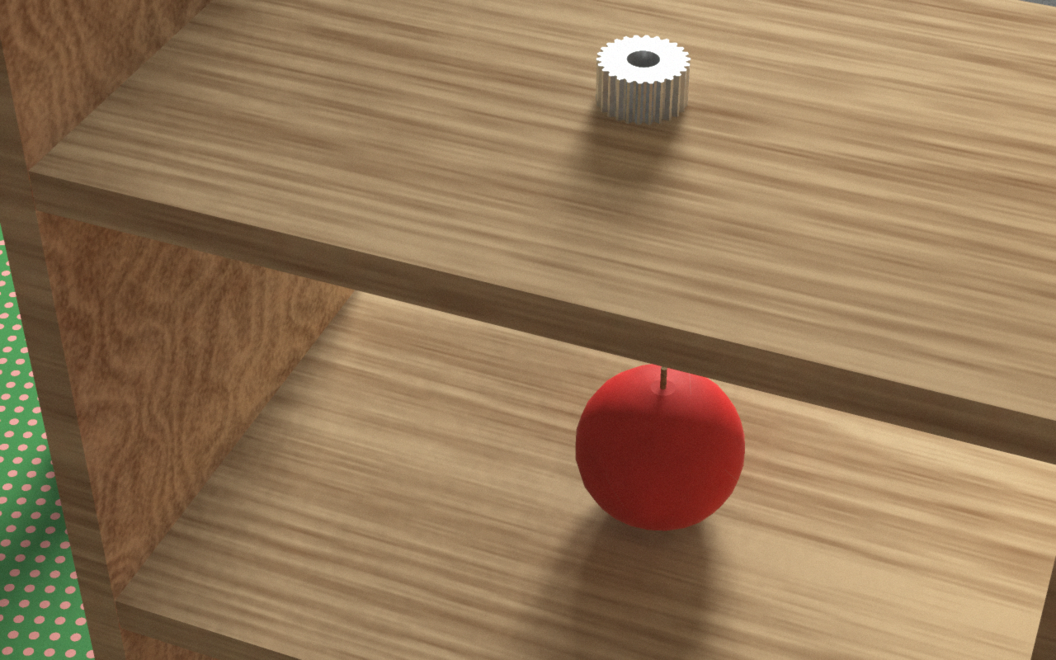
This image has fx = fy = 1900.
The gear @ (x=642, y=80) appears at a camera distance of 0.64 m.
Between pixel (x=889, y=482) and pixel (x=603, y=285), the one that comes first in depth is pixel (x=603, y=285).
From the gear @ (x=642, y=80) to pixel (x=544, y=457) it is 0.23 m.
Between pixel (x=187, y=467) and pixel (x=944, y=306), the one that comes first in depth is pixel (x=944, y=306).
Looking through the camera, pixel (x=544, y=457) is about 0.82 m away.
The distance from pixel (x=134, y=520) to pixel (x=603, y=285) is 0.27 m.
